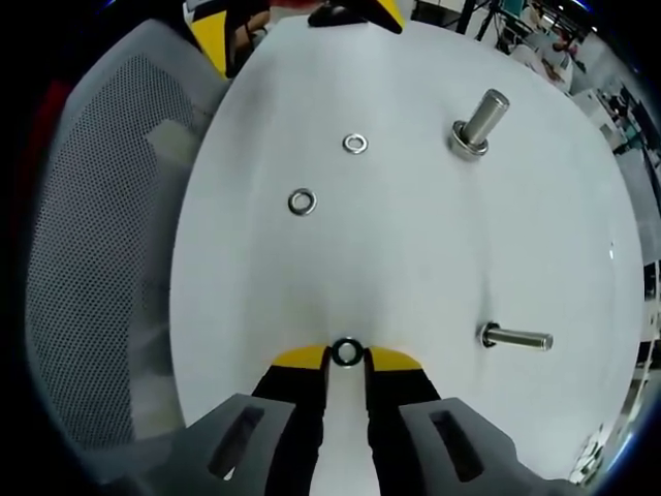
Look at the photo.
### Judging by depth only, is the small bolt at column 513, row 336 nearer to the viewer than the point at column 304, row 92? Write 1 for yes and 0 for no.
1

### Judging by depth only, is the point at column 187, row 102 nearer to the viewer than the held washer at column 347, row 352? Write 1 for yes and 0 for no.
0

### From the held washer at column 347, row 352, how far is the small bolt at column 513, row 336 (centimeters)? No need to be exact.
They're about 10 centimeters apart.

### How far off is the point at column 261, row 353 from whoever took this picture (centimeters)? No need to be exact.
Around 12 centimeters.

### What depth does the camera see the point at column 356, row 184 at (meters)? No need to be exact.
The point at column 356, row 184 sits about 0.14 meters away.

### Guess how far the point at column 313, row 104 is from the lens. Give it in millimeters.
That's 162 millimeters.

